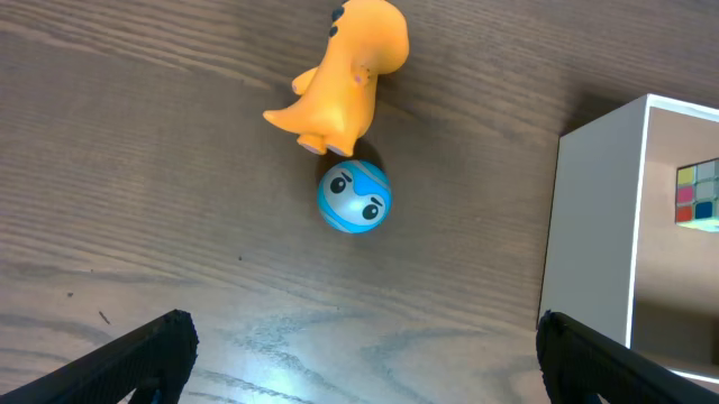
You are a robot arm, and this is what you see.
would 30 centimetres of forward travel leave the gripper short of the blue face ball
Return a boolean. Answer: False
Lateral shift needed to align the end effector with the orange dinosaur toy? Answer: 2.3 centimetres left, approximately.
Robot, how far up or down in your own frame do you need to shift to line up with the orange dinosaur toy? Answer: You need 1.1 centimetres up.
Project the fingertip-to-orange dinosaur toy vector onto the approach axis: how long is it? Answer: About 20.6 centimetres, forward only.
